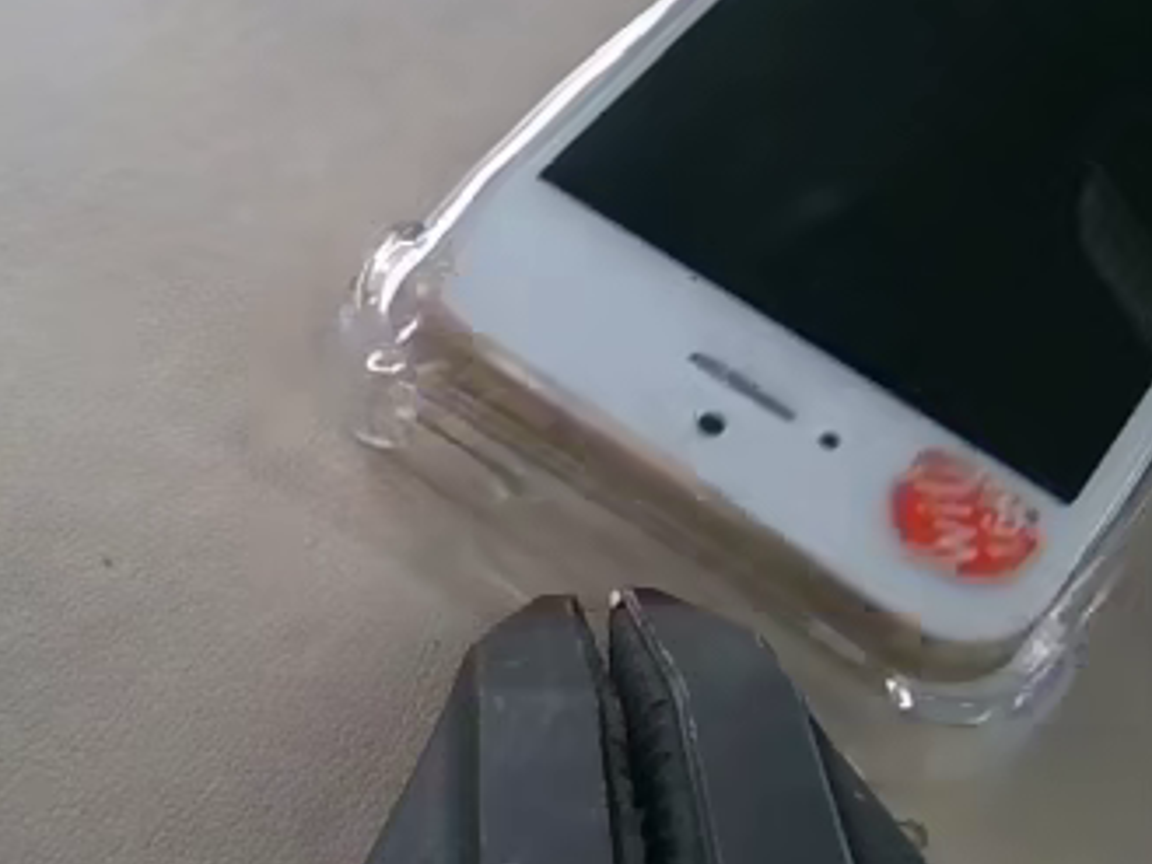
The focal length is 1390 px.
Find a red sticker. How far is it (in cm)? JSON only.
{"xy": [957, 519], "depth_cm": 10.3}
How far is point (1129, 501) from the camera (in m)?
0.105
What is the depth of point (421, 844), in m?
0.070
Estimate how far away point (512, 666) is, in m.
0.080
